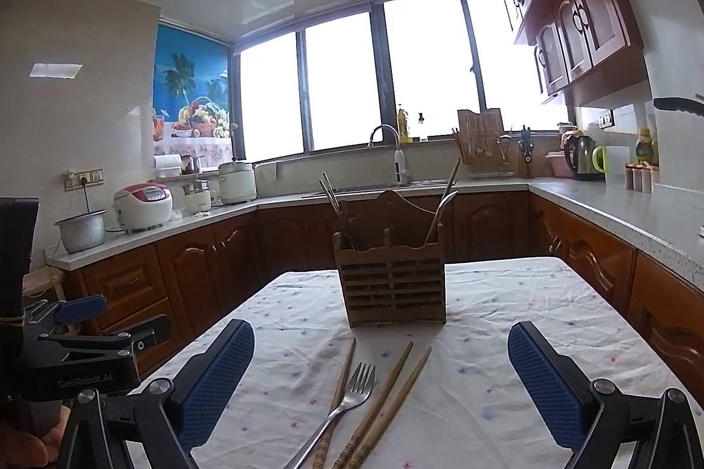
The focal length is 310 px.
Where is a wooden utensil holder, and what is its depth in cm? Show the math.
Position in the image: (387, 283)
Endpoints: (341, 282), (444, 273)
Span in pixels = √((444 - 341)² + (282 - 273)²) = 103 px
Actual span ≈ 13.1 cm
Depth = focal length · actual span / span in pixels = 310 · 13.1 / 103 = 39.4 cm
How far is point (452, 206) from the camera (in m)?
1.239
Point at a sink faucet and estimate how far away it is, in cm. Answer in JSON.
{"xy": [401, 176], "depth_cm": 167.2}
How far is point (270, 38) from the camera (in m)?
1.902
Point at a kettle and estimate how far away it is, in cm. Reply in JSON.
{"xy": [577, 148], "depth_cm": 113.9}
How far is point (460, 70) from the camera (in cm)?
165.9
